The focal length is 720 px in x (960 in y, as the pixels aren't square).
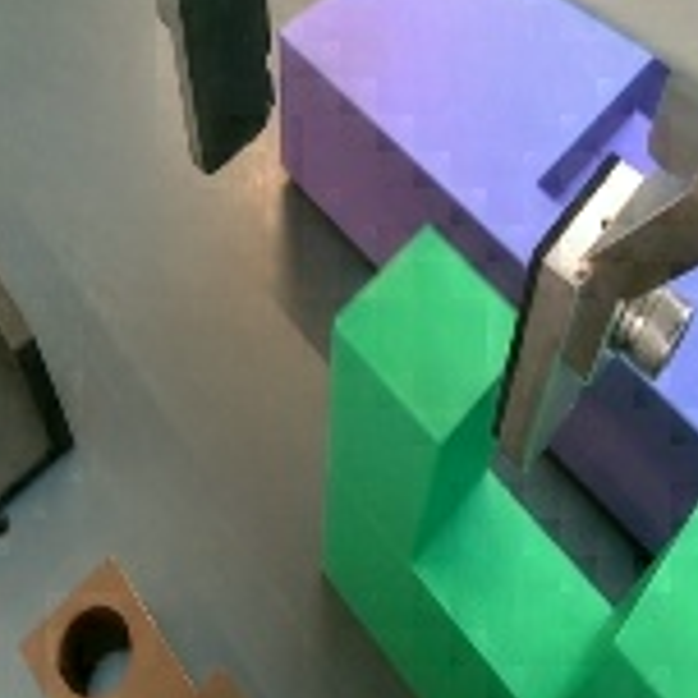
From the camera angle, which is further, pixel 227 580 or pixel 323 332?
pixel 323 332

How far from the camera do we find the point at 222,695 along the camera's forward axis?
0.114m

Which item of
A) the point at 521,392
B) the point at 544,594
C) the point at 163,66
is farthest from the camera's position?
the point at 163,66

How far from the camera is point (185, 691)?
0.593 ft

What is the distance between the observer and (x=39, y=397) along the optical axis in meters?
0.219

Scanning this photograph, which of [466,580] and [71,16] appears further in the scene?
[71,16]

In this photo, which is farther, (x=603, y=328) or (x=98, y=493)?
(x=98, y=493)

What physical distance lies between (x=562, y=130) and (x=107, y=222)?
0.175m

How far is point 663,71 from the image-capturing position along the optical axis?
314mm

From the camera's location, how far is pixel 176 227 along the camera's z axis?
0.951 ft

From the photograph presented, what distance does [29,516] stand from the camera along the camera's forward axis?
23.2cm

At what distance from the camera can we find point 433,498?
15.7cm

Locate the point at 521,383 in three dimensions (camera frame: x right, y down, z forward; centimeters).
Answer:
(3.0, 0.5, 12.8)

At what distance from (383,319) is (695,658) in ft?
0.244

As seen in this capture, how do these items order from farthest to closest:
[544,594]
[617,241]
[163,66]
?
[163,66]
[544,594]
[617,241]

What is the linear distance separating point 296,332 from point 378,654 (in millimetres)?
96

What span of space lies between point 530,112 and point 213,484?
144mm

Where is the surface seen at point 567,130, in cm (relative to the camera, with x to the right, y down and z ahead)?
(7.4, -5.5, 24.8)

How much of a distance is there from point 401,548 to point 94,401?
132mm

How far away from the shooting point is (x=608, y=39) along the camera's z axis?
0.272m

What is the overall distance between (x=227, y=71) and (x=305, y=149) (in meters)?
0.140

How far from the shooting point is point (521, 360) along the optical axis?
0.412 ft

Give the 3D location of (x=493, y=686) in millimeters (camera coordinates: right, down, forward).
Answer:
(35, 61, 169)
